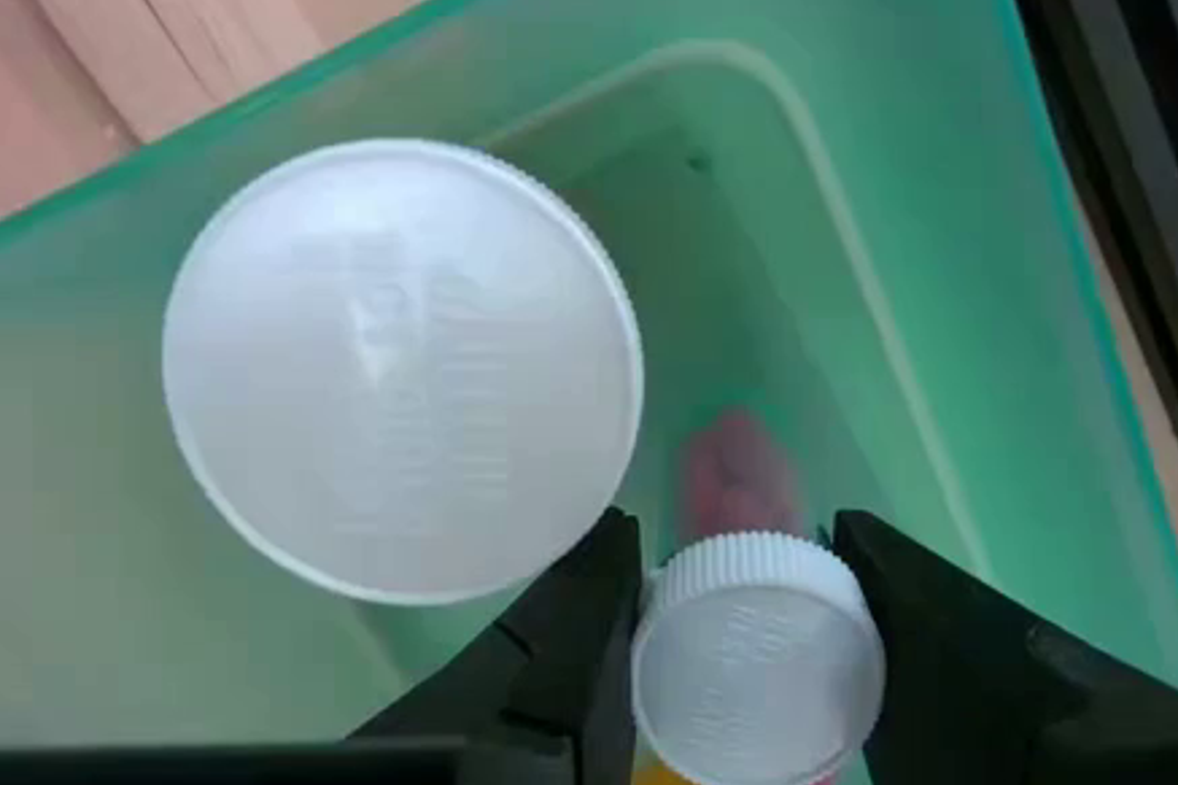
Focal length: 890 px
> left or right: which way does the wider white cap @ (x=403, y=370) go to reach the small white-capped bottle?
Right
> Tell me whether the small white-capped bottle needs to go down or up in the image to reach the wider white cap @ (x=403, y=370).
Up
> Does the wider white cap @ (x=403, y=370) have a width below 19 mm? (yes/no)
No
